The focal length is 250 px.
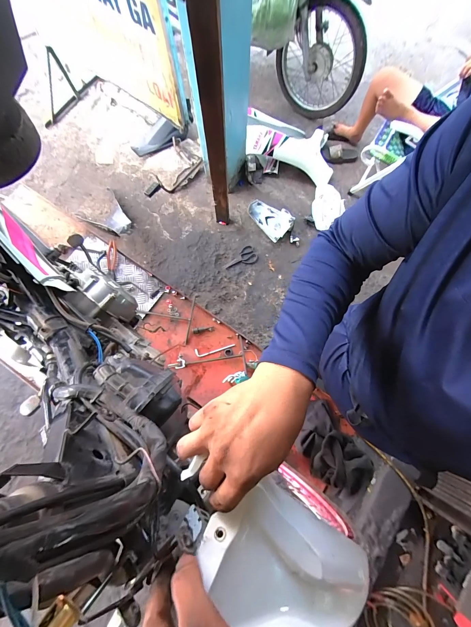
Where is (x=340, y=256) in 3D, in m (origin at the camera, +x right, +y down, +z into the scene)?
(0.130, -0.071, 0.315)

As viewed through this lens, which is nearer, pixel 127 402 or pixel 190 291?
pixel 127 402

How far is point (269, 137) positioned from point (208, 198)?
49.6 centimetres

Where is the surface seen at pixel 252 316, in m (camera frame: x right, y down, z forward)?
(0.097, 0.016, 1.432)

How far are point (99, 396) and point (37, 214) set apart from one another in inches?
43.63

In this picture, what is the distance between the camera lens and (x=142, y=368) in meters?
0.408

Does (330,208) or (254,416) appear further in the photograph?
(330,208)

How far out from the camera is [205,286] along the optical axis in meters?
1.464

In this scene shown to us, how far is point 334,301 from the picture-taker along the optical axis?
30.1 cm

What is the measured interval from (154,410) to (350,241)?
1.123 ft

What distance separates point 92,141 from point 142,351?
1.684 metres

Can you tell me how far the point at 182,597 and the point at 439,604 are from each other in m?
1.986

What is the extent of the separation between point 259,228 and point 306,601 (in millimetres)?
1485

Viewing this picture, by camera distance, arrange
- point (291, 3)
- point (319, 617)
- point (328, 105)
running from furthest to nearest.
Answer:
point (328, 105), point (291, 3), point (319, 617)

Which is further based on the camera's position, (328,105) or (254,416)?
(328,105)

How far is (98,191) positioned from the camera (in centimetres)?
155.8

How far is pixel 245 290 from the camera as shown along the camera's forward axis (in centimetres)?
146.7

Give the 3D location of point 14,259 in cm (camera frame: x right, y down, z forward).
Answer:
(-42.4, -10.3, 48.8)

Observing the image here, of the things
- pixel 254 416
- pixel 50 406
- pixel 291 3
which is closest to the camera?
pixel 254 416

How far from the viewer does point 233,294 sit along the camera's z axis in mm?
1469

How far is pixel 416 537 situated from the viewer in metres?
1.365

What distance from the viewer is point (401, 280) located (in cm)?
26.9

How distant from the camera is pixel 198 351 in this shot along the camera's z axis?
0.983 m
